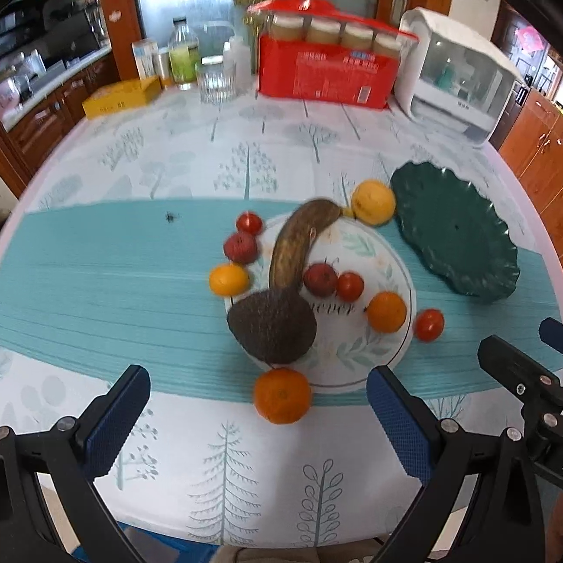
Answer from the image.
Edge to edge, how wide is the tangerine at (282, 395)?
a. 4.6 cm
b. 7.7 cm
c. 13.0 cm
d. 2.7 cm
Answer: a
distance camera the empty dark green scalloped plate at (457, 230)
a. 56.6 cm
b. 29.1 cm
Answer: b
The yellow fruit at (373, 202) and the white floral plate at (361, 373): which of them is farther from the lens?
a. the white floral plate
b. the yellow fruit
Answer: b
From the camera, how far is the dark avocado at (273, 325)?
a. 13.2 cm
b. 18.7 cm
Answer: b
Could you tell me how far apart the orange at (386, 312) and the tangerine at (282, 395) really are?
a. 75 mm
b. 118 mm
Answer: b
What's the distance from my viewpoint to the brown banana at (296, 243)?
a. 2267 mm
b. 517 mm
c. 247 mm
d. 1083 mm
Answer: c
